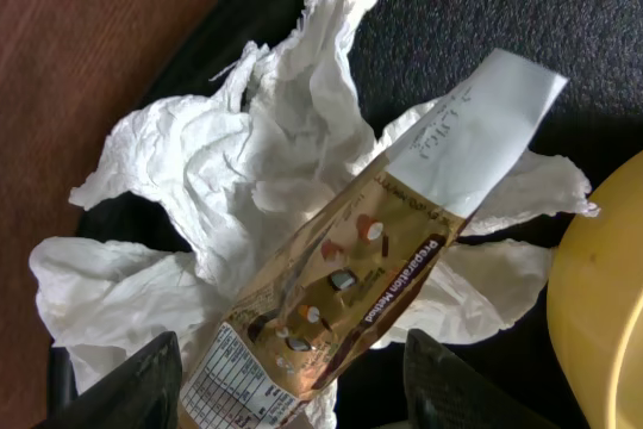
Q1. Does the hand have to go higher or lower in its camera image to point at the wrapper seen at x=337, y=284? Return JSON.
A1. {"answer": "up"}

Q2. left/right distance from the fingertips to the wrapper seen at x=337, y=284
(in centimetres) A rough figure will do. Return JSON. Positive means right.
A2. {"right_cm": 1}

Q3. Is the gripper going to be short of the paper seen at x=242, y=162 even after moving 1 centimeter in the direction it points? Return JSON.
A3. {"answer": true}

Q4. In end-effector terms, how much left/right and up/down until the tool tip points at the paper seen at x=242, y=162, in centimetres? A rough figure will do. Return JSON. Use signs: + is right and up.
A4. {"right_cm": -1, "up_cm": 4}

